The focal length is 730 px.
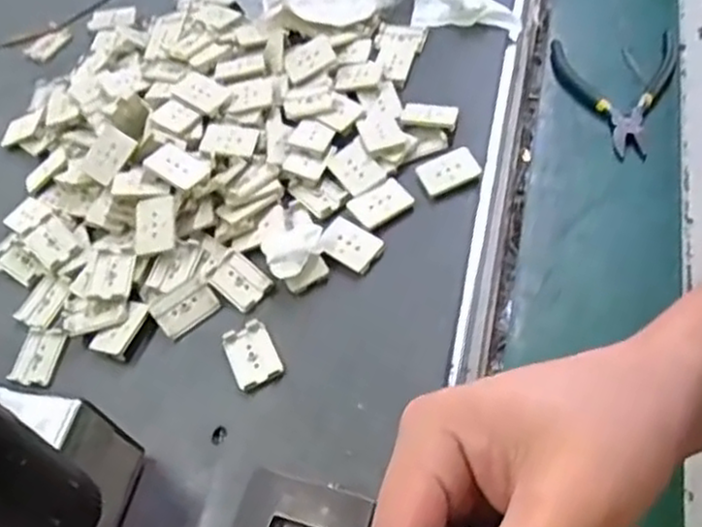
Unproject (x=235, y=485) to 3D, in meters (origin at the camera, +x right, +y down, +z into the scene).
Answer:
(-0.062, 0.120, 0.391)

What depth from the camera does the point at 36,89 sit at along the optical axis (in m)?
0.596

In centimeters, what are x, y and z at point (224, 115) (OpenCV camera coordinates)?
(-8.9, -10.4, 51.3)

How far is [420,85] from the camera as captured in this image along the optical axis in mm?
526

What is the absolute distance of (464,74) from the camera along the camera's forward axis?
528 mm

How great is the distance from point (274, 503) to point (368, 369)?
0.096m

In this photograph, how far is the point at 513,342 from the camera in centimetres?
45.8

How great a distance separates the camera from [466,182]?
0.470m

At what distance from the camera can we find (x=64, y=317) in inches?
18.06

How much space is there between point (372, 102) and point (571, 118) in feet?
0.491

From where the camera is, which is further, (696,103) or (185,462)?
(696,103)

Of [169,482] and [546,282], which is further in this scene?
[546,282]

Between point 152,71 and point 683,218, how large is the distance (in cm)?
39.4

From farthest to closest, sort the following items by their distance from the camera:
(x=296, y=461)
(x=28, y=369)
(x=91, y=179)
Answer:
(x=91, y=179) > (x=28, y=369) > (x=296, y=461)

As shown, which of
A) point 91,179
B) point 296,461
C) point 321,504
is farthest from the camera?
point 91,179

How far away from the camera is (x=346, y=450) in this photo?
1.283 ft

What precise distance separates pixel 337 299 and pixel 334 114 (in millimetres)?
145

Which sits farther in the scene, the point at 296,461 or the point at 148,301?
the point at 148,301

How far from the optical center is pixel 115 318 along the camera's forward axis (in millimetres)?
450

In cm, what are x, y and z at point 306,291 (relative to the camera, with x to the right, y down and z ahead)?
(-2.7, 1.7, 45.2)

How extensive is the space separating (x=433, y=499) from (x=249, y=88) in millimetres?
392

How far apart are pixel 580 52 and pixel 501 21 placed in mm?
66

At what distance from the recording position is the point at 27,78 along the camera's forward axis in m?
0.611
